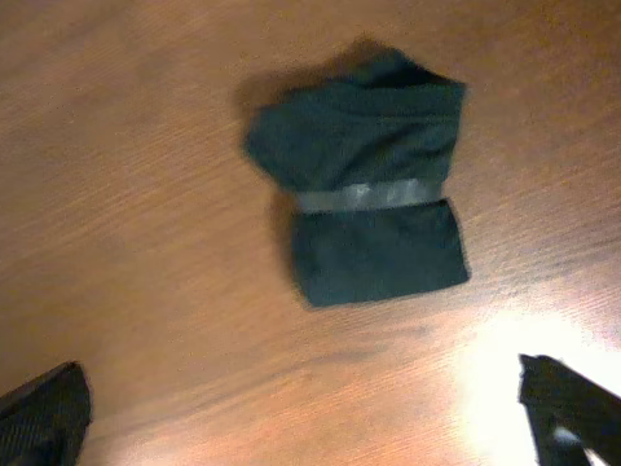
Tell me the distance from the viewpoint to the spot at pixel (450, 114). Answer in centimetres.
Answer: 27.3cm, roughly.
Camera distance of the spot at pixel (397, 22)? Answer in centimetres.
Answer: It's about 30.1cm away.
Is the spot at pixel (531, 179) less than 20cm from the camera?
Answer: no
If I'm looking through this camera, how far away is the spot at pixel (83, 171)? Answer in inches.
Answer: I'd say 12.6in.
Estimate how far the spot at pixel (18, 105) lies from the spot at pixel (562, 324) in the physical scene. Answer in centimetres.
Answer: Straight line: 44.7cm.
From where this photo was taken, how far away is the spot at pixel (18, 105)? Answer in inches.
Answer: It's 12.5in away.
